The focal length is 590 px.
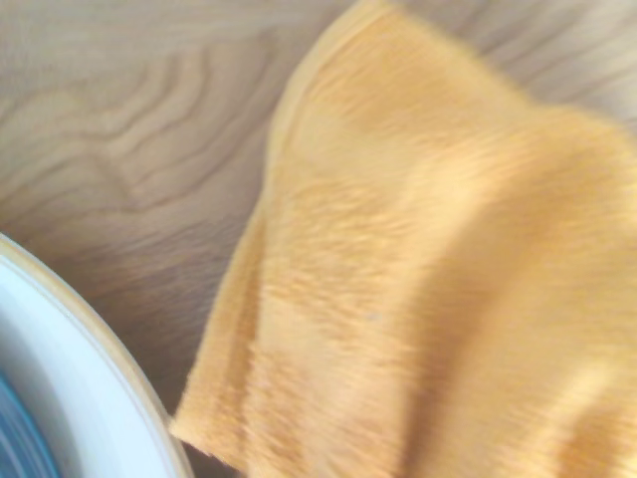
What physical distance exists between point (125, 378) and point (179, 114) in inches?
3.15

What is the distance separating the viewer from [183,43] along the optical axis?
0.599ft

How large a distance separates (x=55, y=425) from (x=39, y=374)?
15 millimetres

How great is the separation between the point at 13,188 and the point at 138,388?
78 millimetres

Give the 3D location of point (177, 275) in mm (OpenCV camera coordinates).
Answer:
(-47, 10, 189)

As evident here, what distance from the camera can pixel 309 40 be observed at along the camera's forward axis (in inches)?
7.12

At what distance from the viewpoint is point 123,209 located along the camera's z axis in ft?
0.617

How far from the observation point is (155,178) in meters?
0.187

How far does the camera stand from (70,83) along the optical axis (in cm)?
18.5

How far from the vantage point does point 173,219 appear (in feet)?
0.616

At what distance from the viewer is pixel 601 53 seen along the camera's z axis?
18.8 cm

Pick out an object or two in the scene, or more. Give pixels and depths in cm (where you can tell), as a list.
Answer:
- blue plate (12, 438): 17.0 cm
- towel (429, 279)

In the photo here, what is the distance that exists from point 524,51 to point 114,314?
15.3cm

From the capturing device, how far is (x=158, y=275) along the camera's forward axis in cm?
18.9

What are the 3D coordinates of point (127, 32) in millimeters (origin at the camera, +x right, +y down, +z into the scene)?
(-61, -64, 183)
